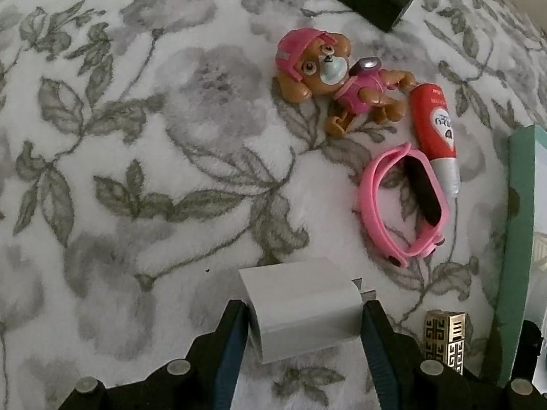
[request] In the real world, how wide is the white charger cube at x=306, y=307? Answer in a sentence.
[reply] I'd say 1.6 inches.
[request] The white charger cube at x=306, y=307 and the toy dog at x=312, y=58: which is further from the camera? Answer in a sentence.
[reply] The toy dog is the farther one.
